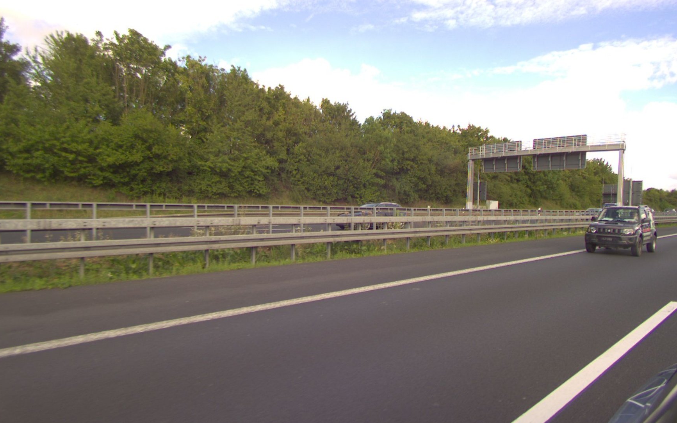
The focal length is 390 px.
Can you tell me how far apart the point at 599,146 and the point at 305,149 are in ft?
97.8

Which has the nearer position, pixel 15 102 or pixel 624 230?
pixel 624 230

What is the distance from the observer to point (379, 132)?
42.8 meters

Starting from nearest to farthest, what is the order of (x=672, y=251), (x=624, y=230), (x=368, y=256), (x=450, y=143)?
(x=368, y=256) → (x=624, y=230) → (x=672, y=251) → (x=450, y=143)

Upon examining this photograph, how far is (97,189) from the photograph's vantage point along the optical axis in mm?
26342

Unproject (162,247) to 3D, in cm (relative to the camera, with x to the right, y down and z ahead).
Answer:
(-392, 78, 852)

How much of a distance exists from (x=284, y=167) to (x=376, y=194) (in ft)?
37.8

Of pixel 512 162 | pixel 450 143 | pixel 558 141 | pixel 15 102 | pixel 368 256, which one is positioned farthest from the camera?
pixel 450 143

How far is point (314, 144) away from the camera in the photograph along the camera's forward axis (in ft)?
128

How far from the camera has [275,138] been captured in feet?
122

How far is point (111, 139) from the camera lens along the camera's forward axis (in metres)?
25.6

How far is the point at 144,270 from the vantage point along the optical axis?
8499 millimetres

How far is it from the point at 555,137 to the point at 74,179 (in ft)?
153

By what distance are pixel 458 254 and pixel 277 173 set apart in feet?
92.8

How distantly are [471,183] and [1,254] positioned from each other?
163 ft

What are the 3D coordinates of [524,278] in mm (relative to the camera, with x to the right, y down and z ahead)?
(4002, 1383, 8463)

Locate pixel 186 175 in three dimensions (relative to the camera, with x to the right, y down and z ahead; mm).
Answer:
(-11840, -2717, 29800)

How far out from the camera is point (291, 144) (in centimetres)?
3897

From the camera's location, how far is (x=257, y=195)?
3446 cm

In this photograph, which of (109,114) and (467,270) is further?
(109,114)

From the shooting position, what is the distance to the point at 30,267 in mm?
8558

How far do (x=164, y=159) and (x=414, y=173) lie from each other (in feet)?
96.2

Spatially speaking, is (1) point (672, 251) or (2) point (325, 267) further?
(1) point (672, 251)
